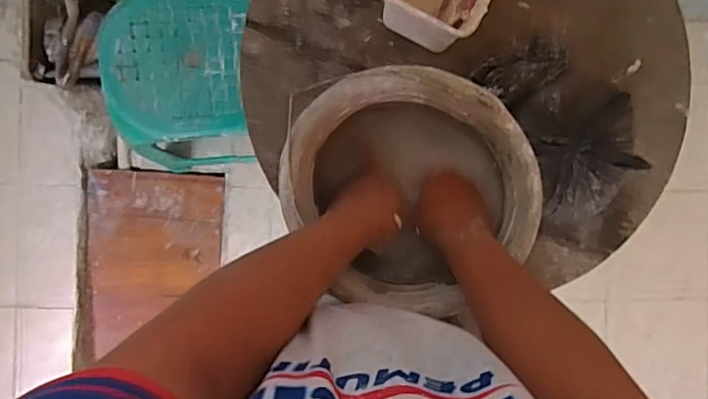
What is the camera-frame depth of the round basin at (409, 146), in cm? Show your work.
Edges: (277, 192), (542, 192)
True size across the line of sight: about 28.8 cm
Apparent size = 542 - 277 = 265 px
Focal length: about 550 px
Distance from the camera = focal length * true size / apparent size = 550 * 28.8 / 265 = 59.8 cm
